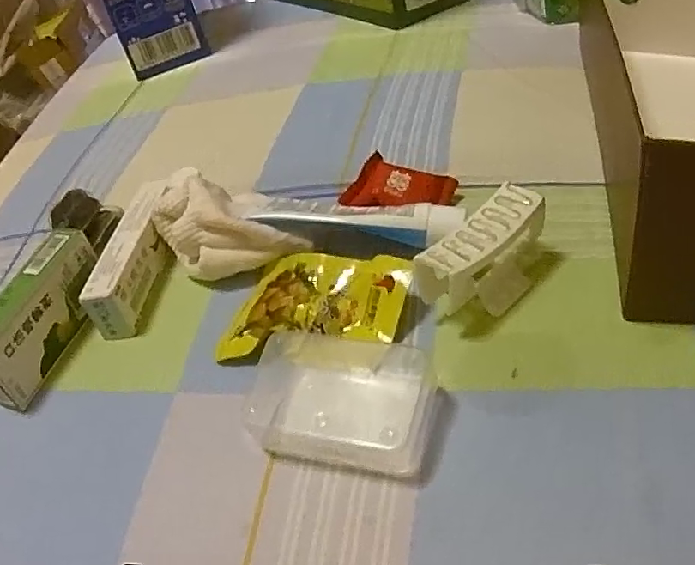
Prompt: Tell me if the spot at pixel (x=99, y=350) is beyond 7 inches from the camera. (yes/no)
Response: Yes.

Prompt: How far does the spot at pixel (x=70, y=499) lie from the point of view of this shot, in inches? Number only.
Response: 12.8

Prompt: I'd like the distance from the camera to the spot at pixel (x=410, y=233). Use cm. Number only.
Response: 38.6

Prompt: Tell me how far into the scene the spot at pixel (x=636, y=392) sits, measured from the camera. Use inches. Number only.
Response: 11.8

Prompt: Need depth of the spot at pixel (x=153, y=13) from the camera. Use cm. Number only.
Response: 65.7

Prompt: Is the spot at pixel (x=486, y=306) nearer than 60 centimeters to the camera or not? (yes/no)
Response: Yes.

